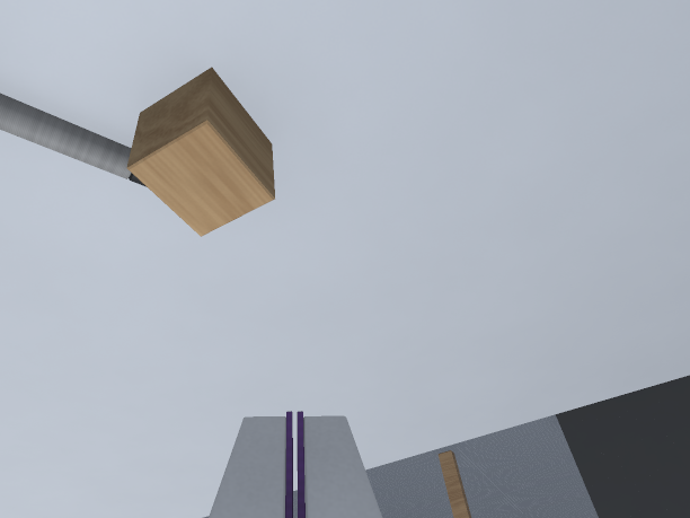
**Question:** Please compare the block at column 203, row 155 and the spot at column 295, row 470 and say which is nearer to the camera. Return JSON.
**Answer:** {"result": "block at column 203, row 155"}

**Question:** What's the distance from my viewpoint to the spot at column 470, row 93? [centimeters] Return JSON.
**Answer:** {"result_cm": 19.3}

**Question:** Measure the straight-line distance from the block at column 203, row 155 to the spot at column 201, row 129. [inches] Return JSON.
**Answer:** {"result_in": 0.4}

